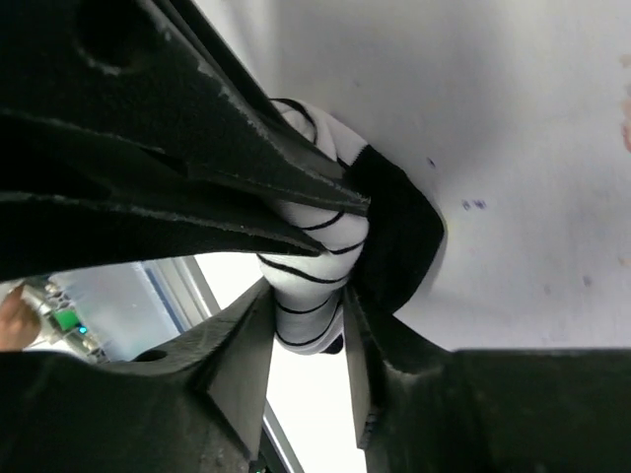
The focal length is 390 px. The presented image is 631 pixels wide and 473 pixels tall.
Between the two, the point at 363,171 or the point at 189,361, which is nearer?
the point at 189,361

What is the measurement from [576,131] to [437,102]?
3.2 cm

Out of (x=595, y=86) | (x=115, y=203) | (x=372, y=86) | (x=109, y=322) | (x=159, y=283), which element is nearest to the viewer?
(x=115, y=203)

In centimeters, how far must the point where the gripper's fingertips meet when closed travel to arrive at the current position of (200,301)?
14.1

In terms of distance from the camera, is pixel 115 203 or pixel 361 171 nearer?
pixel 115 203

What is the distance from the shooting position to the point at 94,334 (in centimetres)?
64.8

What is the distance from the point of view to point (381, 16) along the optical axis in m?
0.097

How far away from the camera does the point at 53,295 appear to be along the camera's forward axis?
0.632 metres

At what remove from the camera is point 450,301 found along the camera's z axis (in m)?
0.127

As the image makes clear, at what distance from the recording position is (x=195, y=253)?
7.4 centimetres

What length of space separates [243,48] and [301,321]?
0.314ft

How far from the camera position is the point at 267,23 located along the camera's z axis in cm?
12.0

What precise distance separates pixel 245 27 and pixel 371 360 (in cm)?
11.2

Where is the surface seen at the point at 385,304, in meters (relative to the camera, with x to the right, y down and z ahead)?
(0.022, 0.025, 0.136)

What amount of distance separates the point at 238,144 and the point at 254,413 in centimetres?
7.8

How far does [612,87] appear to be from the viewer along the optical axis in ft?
0.246

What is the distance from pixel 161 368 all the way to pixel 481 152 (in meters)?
0.086

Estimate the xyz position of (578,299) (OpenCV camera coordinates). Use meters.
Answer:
(0.066, 0.017, 0.099)

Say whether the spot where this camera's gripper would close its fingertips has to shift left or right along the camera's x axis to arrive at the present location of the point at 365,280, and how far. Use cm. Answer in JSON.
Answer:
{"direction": "right", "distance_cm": 2.0}

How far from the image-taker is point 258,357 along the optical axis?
0.112 meters

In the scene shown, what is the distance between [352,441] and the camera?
8.82 inches

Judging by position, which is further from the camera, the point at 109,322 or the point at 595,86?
the point at 109,322

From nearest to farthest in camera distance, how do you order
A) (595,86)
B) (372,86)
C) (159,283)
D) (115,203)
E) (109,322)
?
1. (115,203)
2. (595,86)
3. (372,86)
4. (159,283)
5. (109,322)

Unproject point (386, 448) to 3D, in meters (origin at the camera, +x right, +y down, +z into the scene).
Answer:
(0.011, 0.037, 0.067)

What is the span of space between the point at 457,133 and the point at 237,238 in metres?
0.062

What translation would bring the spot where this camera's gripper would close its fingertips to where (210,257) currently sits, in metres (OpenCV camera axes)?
(-0.060, -0.005, 0.076)

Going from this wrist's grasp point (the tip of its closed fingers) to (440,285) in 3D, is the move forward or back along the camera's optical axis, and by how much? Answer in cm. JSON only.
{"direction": "back", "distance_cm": 2.3}
